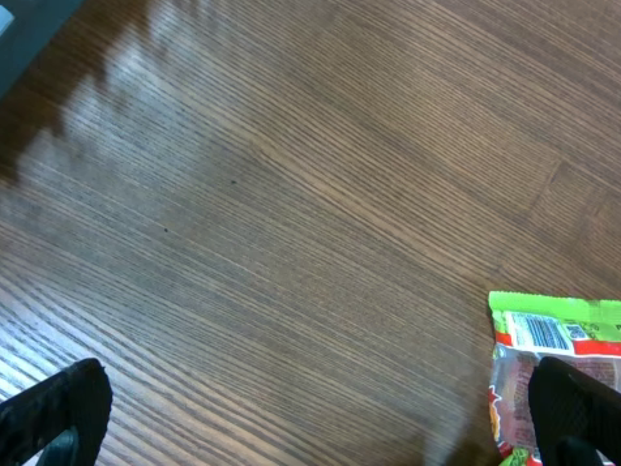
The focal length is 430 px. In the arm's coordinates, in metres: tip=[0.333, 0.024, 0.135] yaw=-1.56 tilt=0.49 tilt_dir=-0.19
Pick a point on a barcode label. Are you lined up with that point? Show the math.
Barcode label: pixel (536, 330)
Where the gripper would land: (292, 297)
Error right in the image ≈ 0.147 m
Error up in the image ≈ -0.022 m
Image right, in the arm's axes = (cos(yaw), sin(yaw)) = (cos(-1.56), sin(-1.56)) = (0.011, -1.000)
Image up, in the arm's axes = (-sin(yaw), cos(yaw)) = (1.000, 0.011)
Move = error right × image right + error up × image up = 0.147 × (0.011, -1.000) + (-0.022) × (1.000, 0.011) = (-0.020, -0.147) m
Target = tip + move = (0.333, 0.024) + (-0.020, -0.147) = (0.313, -0.123) m
Distance to move = √((-0.020)² + (-0.147)²) = 0.148 m
Lined up (within 0.02 m)? 0.148 ≥ 0.02, so no
